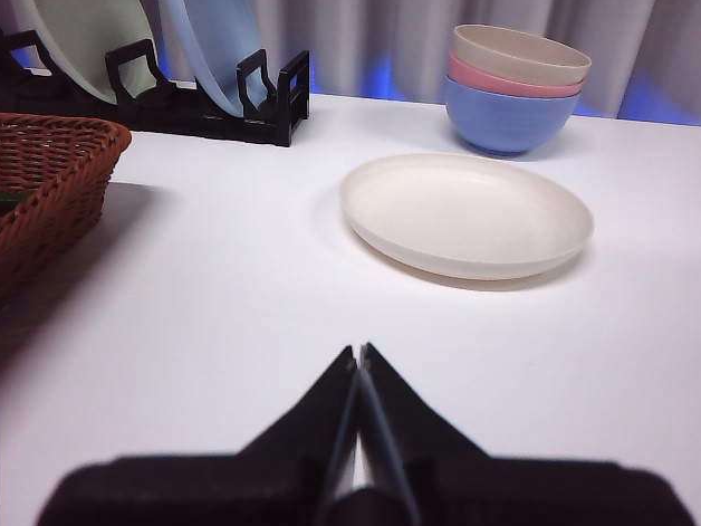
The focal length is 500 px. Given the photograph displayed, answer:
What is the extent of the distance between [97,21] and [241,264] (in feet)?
1.35

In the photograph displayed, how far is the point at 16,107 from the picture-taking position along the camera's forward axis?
56.3 centimetres

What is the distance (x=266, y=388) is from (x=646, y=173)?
0.50m

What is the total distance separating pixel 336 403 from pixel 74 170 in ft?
0.93

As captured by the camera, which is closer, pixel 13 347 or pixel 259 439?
pixel 259 439

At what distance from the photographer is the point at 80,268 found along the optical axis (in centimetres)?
33.7

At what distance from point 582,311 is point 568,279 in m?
0.04

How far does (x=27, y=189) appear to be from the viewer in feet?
1.29

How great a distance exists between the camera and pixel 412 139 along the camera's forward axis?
0.60m

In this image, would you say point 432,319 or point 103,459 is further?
point 432,319

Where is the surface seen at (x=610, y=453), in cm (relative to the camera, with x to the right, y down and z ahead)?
(12.4, 9.1, 23.9)

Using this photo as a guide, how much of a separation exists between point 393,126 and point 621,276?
356 millimetres

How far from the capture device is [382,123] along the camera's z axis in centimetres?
64.6

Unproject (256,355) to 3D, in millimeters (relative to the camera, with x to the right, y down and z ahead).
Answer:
(-52, 51, 279)

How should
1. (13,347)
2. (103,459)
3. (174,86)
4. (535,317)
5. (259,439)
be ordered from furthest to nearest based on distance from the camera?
1. (174,86)
2. (535,317)
3. (13,347)
4. (103,459)
5. (259,439)

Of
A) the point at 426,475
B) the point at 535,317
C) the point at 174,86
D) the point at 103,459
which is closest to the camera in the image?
the point at 426,475

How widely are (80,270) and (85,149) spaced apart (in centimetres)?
10.6

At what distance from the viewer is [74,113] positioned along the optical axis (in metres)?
0.56

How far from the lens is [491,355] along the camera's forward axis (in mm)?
291

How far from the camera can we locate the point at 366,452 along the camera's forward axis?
4.45 inches

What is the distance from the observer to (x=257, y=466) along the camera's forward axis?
5.7 cm

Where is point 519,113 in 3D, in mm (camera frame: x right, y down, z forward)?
(172, -152, 511)

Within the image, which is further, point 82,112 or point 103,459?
point 82,112
